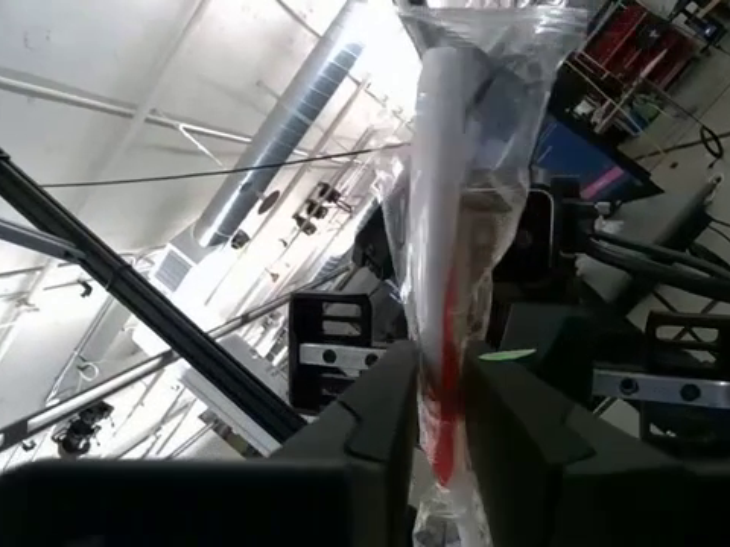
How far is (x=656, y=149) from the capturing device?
15.185 ft

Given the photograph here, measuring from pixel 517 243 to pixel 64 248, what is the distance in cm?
64.5

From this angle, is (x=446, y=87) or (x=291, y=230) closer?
(x=446, y=87)

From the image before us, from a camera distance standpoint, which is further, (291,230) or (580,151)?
(291,230)

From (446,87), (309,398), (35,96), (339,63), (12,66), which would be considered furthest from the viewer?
(339,63)

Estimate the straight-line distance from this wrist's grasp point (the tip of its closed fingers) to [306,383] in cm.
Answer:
13.4

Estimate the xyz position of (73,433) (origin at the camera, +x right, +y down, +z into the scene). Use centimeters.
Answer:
(-272.3, 150.5, 474.5)

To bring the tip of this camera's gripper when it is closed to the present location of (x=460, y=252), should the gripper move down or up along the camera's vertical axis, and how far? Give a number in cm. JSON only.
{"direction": "up", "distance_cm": 2.3}

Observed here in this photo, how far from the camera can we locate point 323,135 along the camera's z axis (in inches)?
187.32

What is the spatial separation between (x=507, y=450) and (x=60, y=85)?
293.3 cm

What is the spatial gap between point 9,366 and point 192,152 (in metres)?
1.920

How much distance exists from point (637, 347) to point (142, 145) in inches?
133.77

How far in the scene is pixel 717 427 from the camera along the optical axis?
0.178m

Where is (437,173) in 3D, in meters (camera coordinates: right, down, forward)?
(0.015, -0.020, 0.099)

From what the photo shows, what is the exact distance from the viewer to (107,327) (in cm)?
407.8

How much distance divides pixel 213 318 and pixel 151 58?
2449 millimetres

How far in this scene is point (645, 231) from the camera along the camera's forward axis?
1.008m

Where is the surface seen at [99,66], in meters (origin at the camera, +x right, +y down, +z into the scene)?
(-1.320, -1.035, 2.523)

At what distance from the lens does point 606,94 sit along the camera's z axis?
4.766 meters

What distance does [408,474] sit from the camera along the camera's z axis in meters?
0.082

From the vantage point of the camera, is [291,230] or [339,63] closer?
[339,63]

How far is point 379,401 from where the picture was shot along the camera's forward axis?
2.92 inches

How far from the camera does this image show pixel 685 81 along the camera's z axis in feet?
14.973

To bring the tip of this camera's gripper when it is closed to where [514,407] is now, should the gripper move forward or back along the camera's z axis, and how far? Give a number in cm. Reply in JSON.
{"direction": "back", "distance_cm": 3.6}

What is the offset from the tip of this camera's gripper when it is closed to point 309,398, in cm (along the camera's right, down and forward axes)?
(-4.2, 3.9, 12.3)

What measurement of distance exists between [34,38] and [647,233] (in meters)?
2.518

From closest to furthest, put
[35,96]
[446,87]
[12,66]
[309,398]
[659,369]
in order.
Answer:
[446,87]
[659,369]
[309,398]
[12,66]
[35,96]
